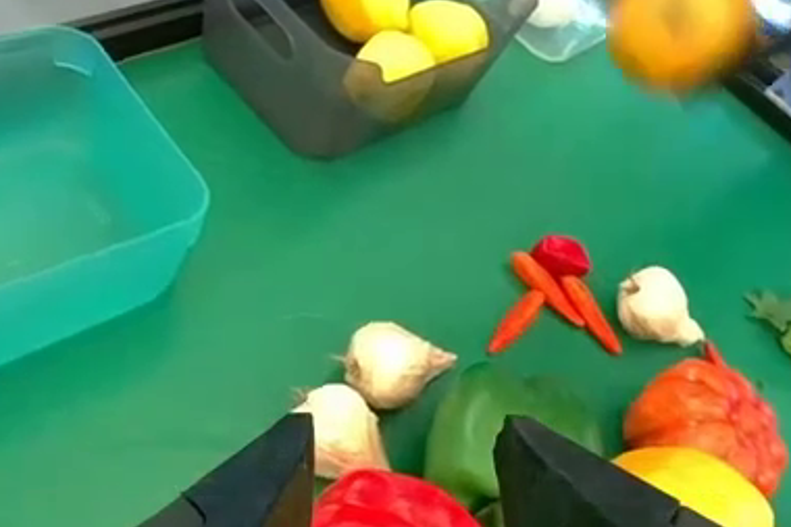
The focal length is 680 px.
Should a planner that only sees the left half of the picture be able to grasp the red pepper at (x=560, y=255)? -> no
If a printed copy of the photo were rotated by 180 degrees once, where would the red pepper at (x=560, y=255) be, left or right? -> left
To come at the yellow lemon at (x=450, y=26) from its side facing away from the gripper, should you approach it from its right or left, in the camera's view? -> right
